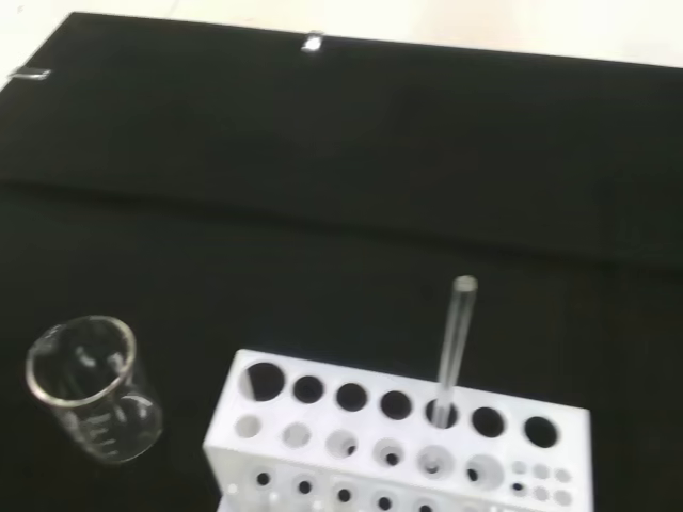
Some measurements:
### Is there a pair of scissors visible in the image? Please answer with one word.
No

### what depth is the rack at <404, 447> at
~39.2 cm

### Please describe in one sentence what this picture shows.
The picture shows a clear beaker and a white rack with round holes holding a slender transparent rod or tube, all resting on a black surface.

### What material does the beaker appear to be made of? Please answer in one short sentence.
It appears to be made of clear glass.

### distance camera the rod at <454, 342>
~30.9 cm

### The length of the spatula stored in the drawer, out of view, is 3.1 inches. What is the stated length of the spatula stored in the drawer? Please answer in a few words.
3.1 inches

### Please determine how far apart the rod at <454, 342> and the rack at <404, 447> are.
~11.2 cm

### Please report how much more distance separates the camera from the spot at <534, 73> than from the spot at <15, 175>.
~11.4 cm

